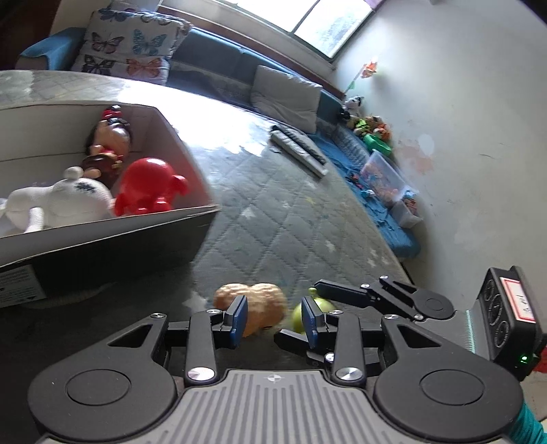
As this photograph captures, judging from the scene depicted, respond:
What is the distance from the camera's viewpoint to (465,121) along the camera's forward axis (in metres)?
1.400

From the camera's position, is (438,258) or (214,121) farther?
(438,258)

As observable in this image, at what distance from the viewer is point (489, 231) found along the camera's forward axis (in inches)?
52.04

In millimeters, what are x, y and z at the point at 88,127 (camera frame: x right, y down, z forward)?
(-212, -128, 208)

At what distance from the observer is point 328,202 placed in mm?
490

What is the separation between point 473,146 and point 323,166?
164.9 cm

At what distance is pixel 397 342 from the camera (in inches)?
2.88

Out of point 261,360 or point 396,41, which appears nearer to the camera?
point 261,360

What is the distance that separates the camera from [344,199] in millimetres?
549

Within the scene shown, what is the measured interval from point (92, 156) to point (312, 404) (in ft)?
0.828

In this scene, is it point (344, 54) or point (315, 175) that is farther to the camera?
point (344, 54)

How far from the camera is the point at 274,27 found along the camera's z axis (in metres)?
1.848

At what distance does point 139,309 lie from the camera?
6.93 inches

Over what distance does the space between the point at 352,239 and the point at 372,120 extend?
204.1 cm

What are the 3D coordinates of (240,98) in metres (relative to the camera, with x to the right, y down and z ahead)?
(-0.256, -1.024, 1.625)

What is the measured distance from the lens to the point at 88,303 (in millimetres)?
152

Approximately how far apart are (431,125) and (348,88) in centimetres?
102.4

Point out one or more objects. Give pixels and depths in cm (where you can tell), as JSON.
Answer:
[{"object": "green round toy", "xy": [297, 320]}, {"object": "white plush", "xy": [57, 204]}, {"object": "doll", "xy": [109, 136], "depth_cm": 19.7}, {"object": "quilted table", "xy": [280, 218], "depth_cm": 36.3}, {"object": "grey box", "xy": [102, 239], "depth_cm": 12.3}, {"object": "tan peanut toy", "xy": [254, 302], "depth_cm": 19.7}]
